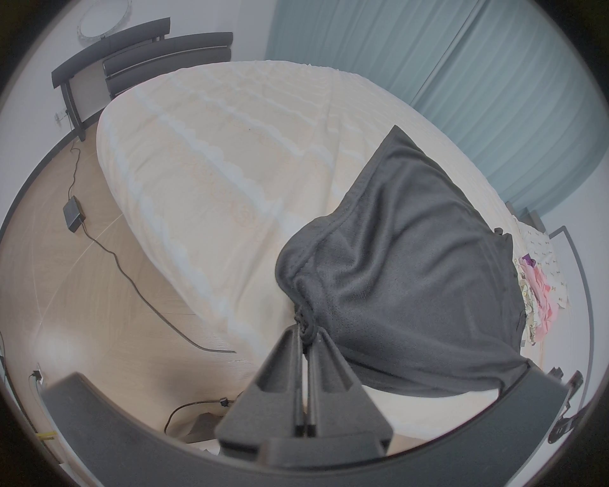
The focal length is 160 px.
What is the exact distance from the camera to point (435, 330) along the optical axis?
0.127 metres

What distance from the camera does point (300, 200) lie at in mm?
133

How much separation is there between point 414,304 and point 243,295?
0.480 feet

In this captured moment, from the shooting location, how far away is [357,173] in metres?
0.176

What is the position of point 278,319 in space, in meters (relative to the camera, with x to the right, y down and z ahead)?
(-0.016, 0.048, 0.098)

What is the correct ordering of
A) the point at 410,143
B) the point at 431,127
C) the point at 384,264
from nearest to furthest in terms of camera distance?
1. the point at 384,264
2. the point at 410,143
3. the point at 431,127

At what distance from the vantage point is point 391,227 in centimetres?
15.1

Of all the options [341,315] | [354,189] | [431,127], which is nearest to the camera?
[341,315]

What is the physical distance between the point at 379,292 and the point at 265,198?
0.119 m

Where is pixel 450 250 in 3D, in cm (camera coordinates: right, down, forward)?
(18.6, 0.9, 16.6)

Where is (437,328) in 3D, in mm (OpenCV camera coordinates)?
(138, 88, 129)

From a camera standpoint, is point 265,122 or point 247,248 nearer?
point 247,248

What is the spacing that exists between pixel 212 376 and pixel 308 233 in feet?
1.748

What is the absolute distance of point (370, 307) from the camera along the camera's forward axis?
117 millimetres

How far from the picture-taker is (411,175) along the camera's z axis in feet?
0.652

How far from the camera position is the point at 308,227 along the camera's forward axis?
0.404 feet

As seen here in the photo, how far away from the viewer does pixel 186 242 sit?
0.105m

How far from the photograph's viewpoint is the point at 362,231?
14.1 centimetres

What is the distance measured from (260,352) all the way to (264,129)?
221 mm

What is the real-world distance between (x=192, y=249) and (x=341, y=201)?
0.430 feet

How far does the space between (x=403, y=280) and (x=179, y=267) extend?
7.40 inches

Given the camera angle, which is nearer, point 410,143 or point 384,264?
point 384,264

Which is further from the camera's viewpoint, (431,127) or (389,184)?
(431,127)
